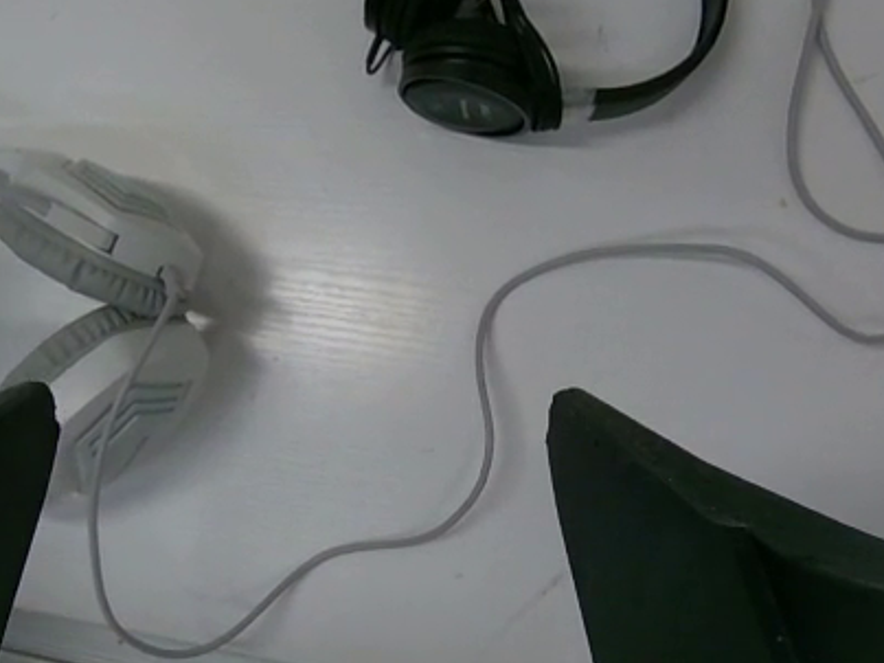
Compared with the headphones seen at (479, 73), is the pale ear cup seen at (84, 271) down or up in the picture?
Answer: down
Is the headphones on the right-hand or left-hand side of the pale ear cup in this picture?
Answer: right
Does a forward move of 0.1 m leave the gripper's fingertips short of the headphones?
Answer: yes
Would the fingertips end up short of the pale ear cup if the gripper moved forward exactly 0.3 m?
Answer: no
